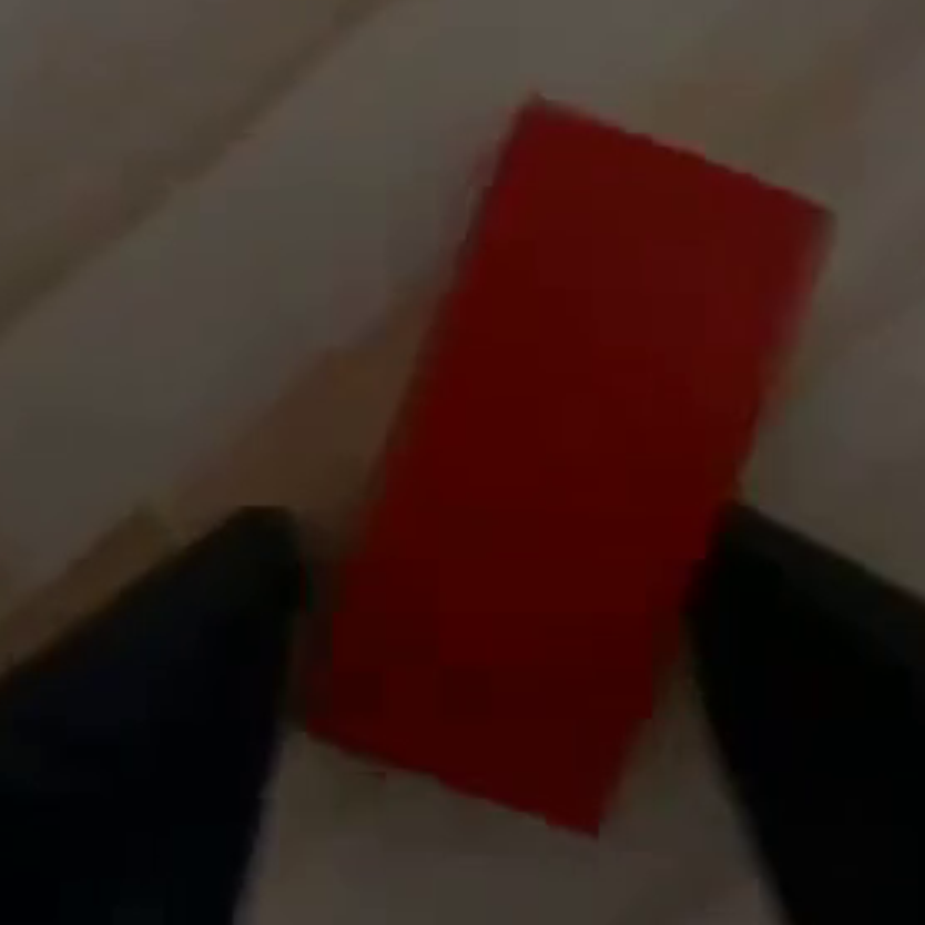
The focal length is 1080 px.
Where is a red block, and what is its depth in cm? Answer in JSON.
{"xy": [610, 327], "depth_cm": 8.4}
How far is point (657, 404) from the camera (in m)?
0.084
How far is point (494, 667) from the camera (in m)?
0.085
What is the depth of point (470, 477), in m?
0.085
